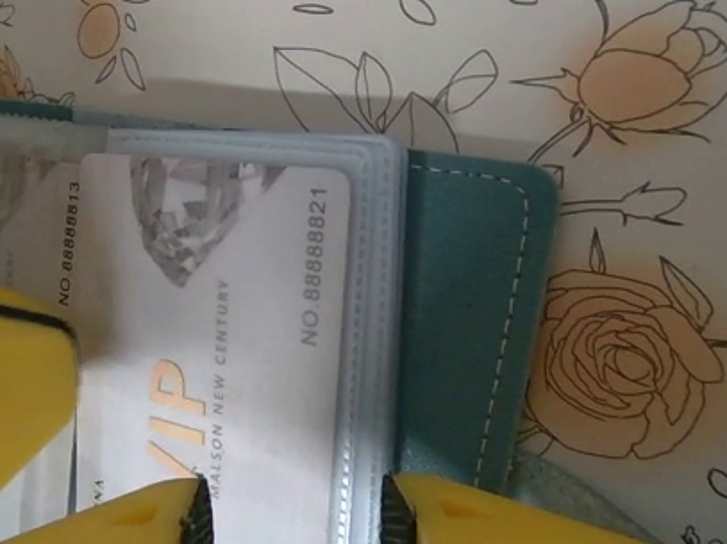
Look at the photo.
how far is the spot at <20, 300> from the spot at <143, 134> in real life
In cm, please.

3.8 cm

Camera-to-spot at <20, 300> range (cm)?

12.3 cm

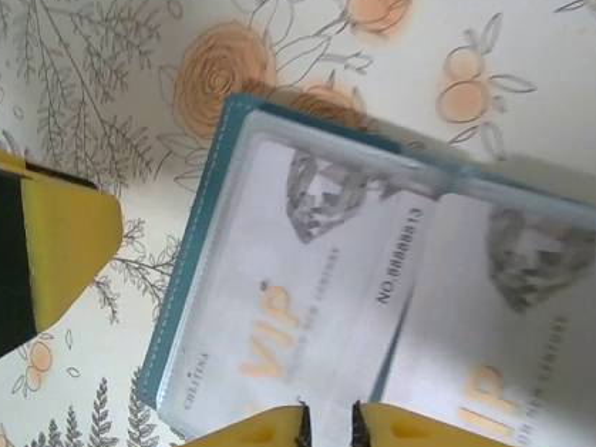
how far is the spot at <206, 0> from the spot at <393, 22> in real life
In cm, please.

7.0 cm

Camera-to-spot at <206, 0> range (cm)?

18.7 cm

